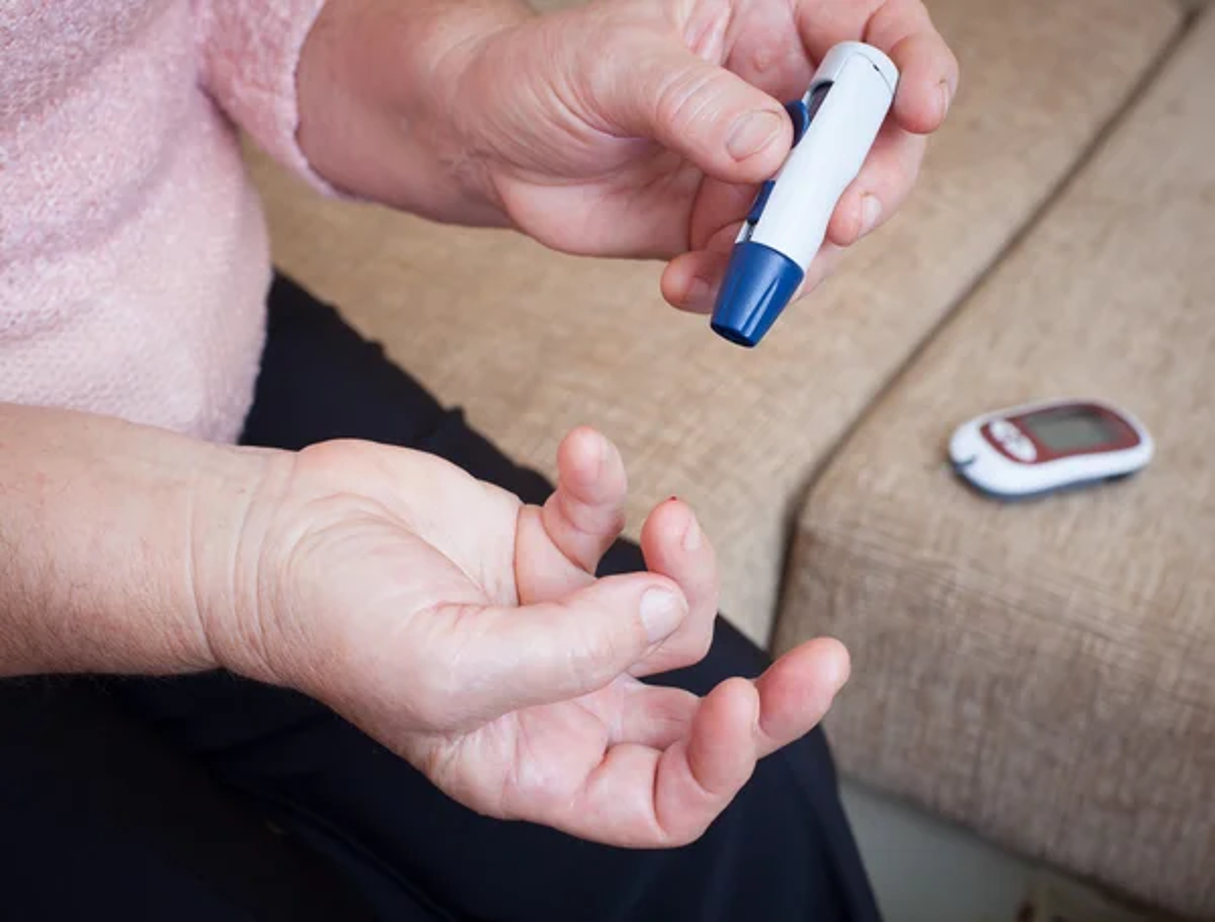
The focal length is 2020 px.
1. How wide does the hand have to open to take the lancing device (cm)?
1.8
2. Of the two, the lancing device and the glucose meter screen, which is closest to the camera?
lancing device
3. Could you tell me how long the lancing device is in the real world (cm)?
9.1
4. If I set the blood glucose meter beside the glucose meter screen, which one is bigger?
blood glucose meter
